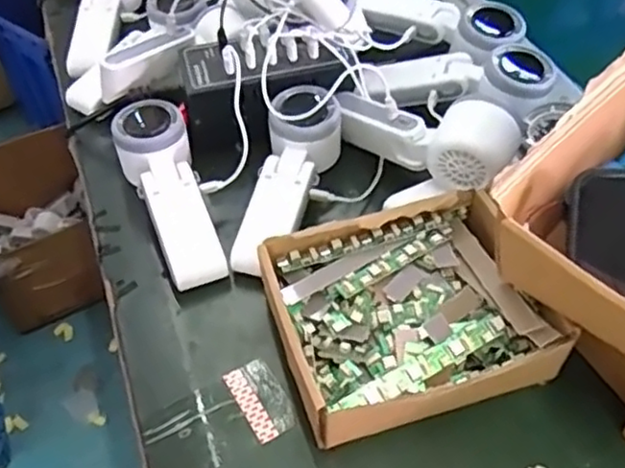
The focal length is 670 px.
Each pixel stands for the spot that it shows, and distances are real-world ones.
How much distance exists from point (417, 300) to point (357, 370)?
0.197 ft

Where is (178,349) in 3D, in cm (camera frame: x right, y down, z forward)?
(-9.2, 7.9, 45.4)

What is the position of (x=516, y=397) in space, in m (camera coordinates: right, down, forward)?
(0.131, 0.105, 0.436)

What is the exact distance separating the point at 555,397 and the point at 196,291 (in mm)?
257

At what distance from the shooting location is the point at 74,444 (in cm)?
119.1

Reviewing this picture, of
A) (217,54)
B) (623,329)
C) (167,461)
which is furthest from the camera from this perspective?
(217,54)

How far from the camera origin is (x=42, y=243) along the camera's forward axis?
3.852 ft

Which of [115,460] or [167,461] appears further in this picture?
[115,460]

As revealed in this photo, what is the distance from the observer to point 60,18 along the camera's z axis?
739mm

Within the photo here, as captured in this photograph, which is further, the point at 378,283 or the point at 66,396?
the point at 66,396

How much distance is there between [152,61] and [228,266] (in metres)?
0.207

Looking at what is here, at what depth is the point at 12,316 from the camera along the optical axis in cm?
128.8

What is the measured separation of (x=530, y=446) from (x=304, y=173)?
251mm

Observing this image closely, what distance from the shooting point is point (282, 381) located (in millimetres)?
443

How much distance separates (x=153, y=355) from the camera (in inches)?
17.79

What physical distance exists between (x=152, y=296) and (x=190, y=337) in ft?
0.152

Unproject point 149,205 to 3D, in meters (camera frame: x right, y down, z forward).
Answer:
(-0.125, -0.022, 0.510)

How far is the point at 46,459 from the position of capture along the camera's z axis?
1182 millimetres

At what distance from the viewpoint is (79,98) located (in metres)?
0.617

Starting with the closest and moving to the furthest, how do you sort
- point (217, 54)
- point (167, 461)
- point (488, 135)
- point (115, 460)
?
point (167, 461), point (488, 135), point (217, 54), point (115, 460)

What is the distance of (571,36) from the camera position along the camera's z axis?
831 millimetres

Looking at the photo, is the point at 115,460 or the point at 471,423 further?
the point at 115,460

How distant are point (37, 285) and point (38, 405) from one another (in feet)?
0.740
